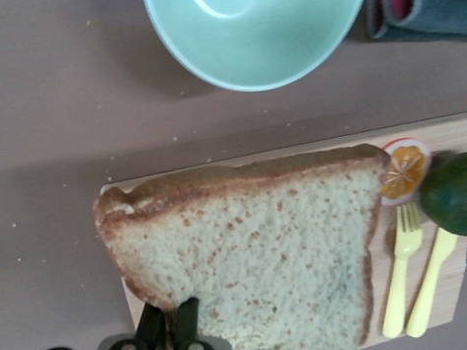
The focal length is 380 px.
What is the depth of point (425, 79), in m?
0.297
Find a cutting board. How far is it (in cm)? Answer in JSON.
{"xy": [465, 131], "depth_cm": 30.9}
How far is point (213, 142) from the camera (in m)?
0.280
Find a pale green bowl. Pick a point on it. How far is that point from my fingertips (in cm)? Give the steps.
Where the fingertips would meet: at (173, 320), depth ≈ 16.4 cm
Pale green bowl: at (250, 15), depth ≈ 23.7 cm
Ahead = object depth - fingertip depth = 23.7 - 16.4 = 7.3 cm
Right of the fingertips ≈ 4.3 cm
Down from the fingertips ≈ -16.4 cm
Straight-line distance = √(ahead² + right² + down²) = √(7.3² + 4.3² + (-16.4)²) = 18.5 cm
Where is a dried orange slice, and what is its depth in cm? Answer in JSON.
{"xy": [410, 155], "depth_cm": 30.0}
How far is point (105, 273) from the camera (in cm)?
30.5
